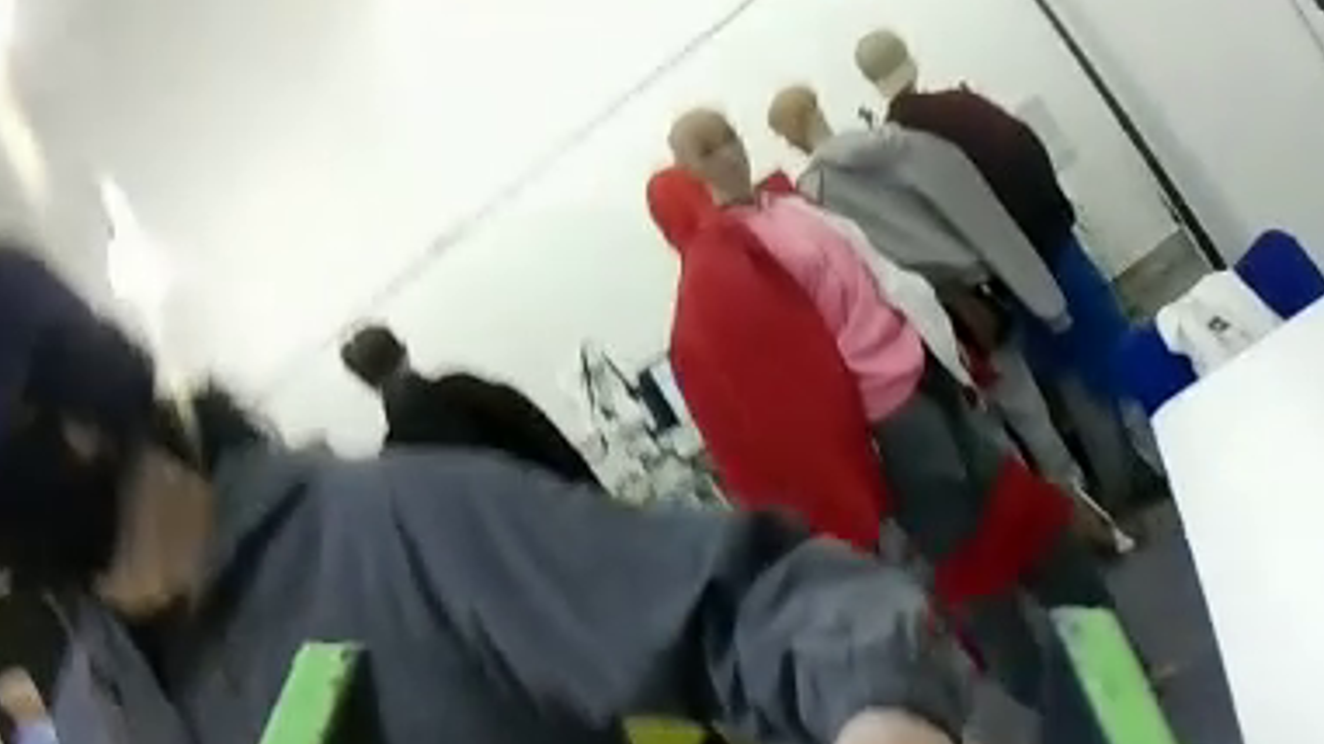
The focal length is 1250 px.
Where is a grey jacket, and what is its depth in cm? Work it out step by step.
Location: (915, 192)
Edges: (834, 138), (1064, 307)
Apparent span = sqrt((1064 - 834)^2 + (307 - 138)^2) = 285 px
True span ≈ 75.6 cm
Distance from the camera = focal length * true span / apparent span = 1250 * 75.6 / 285 = 331.6 cm
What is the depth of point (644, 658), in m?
0.689
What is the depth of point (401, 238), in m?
5.768
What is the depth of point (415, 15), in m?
5.514
